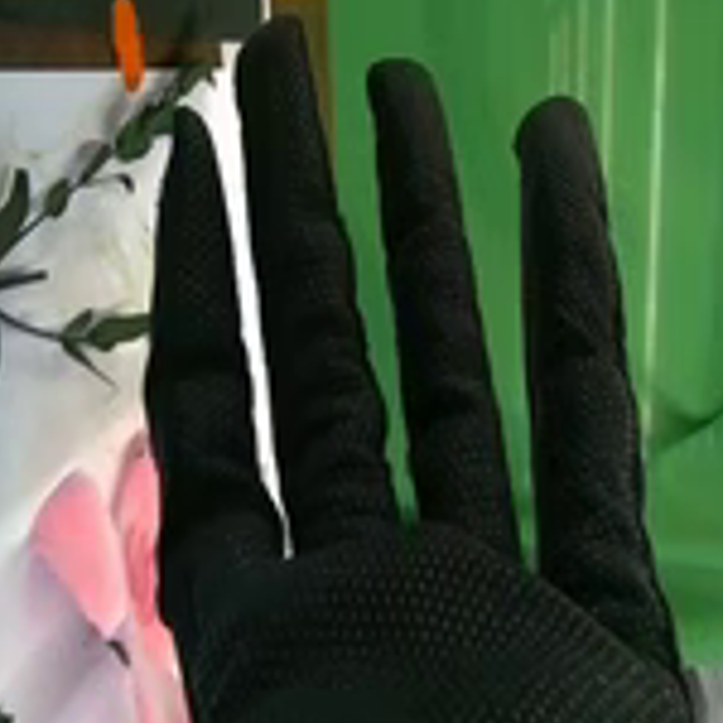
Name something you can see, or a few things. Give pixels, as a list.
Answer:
- pink flower [89,561]

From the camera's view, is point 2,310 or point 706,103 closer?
point 2,310

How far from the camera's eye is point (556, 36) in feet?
3.70

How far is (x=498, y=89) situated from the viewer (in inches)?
46.15

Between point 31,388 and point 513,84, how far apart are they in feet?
3.73

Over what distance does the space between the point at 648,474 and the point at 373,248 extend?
0.69m

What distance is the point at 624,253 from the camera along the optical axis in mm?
1146

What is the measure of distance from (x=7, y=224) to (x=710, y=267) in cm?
127.8

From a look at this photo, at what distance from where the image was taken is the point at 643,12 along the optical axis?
1081 millimetres

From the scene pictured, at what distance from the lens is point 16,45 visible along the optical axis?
0.531ft

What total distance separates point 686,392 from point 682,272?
151 mm

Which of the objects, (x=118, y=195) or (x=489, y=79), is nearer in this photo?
(x=118, y=195)

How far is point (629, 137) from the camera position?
111.6 centimetres

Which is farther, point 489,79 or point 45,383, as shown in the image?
point 489,79

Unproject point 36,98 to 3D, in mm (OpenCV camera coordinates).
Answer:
(-97, -44, 168)

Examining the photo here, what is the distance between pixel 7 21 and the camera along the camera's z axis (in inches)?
6.24

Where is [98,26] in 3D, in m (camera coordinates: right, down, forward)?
(-0.090, -0.065, 0.191)

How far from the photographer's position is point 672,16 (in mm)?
1070
